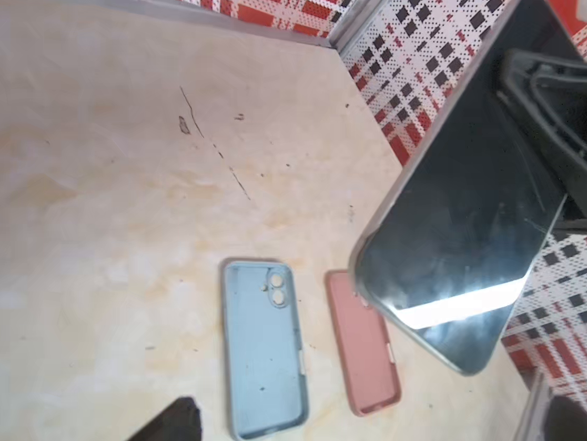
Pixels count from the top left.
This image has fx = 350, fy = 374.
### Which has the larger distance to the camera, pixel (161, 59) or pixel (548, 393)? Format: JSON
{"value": "pixel (548, 393)"}

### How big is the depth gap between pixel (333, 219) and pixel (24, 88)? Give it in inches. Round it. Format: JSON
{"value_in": 5}

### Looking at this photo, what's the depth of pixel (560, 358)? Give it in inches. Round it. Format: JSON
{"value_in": 22}

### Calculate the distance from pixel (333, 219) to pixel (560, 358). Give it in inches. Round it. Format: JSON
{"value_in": 20}

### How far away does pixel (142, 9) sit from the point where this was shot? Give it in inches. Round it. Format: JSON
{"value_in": 19}

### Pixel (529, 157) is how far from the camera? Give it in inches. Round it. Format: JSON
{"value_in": 5}

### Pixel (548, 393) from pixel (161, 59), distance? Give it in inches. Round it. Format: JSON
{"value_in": 31}

